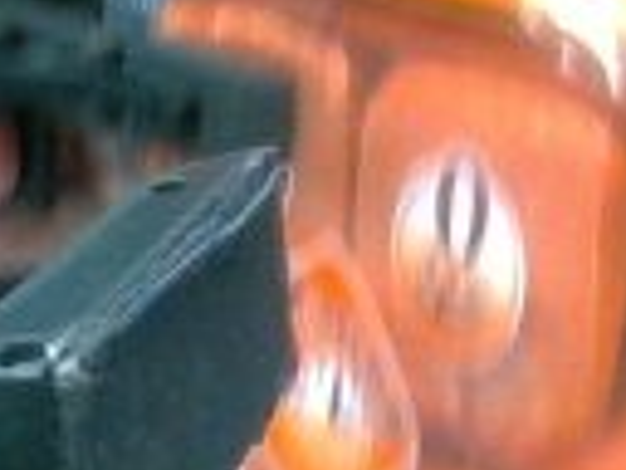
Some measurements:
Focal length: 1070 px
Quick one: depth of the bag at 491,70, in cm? ~18.3 centimeters.
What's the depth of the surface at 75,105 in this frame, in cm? ~24.2 centimeters.
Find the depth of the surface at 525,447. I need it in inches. ~7.6 inches.
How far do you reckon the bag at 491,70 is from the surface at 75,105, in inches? ~3.9 inches.
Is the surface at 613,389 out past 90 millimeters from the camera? Yes.
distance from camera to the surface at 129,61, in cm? ~23.9 centimeters.
